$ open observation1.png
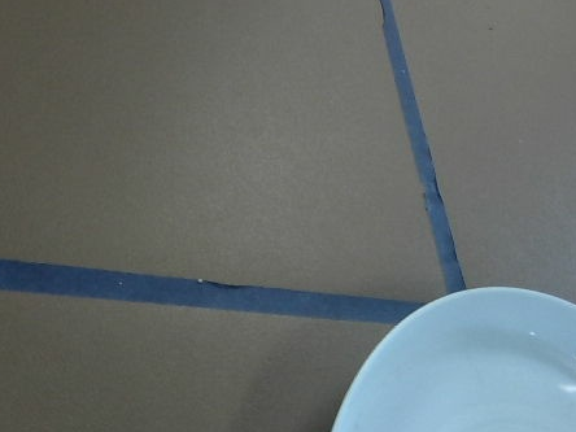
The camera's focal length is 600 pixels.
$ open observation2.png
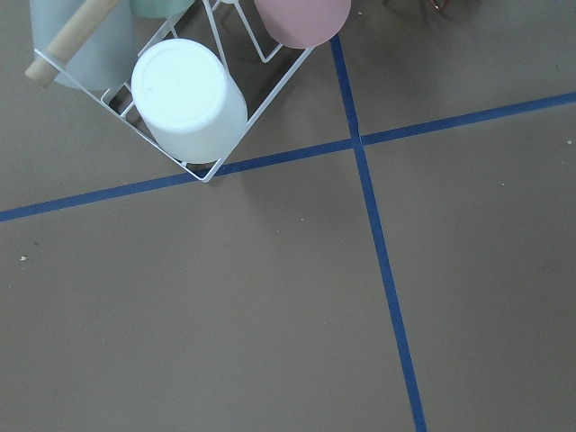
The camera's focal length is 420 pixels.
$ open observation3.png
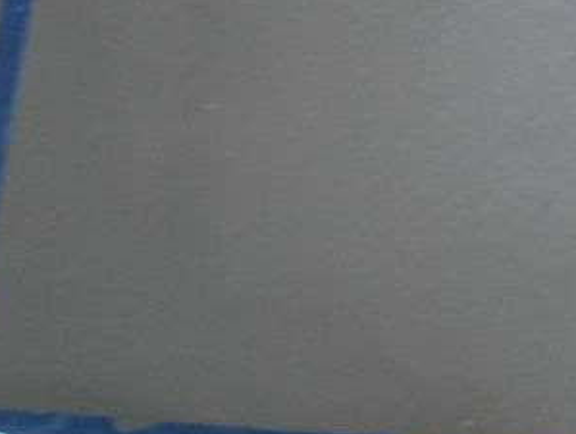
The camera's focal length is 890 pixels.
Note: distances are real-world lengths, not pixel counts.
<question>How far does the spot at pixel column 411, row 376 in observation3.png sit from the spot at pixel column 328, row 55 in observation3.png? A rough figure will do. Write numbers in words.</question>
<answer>ten centimetres</answer>
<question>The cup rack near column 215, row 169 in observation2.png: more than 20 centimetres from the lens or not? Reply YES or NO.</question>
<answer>YES</answer>
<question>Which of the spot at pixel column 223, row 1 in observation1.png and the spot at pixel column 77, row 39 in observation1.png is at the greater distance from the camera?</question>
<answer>the spot at pixel column 223, row 1 in observation1.png</answer>
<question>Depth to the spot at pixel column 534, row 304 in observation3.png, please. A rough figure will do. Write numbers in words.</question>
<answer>twenty-five centimetres</answer>
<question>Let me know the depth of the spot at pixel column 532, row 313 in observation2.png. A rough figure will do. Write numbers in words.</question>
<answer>thirty-nine centimetres</answer>
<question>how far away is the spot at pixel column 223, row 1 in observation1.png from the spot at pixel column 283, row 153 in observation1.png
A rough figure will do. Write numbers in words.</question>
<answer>nine centimetres</answer>
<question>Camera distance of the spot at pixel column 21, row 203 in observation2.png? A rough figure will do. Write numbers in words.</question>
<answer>forty-two centimetres</answer>
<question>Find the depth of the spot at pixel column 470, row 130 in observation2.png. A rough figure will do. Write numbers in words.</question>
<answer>forty-one centimetres</answer>
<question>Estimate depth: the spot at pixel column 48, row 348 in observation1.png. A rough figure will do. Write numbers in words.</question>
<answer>seventeen centimetres</answer>
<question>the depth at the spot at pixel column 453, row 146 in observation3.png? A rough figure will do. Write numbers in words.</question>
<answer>twenty-seven centimetres</answer>
